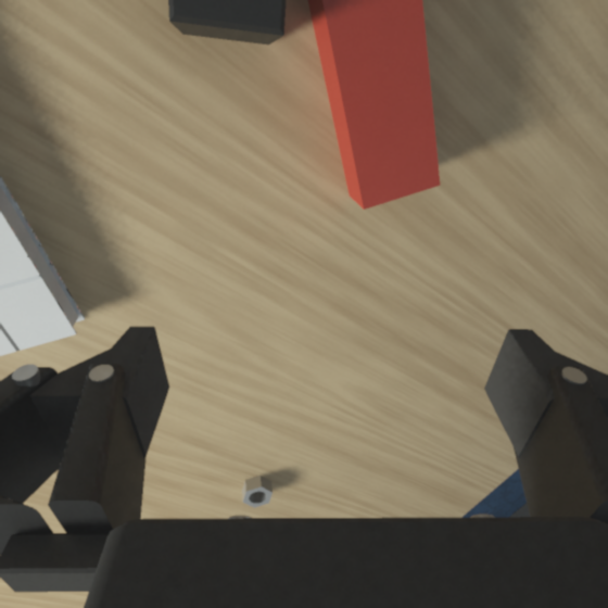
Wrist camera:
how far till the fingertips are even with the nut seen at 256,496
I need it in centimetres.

5.6

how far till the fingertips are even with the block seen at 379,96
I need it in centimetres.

7.7

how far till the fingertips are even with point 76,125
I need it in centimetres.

8.1

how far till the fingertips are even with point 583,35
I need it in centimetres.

11.5

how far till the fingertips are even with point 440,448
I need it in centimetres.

8.0

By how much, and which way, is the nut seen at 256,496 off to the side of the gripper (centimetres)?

3.5 left

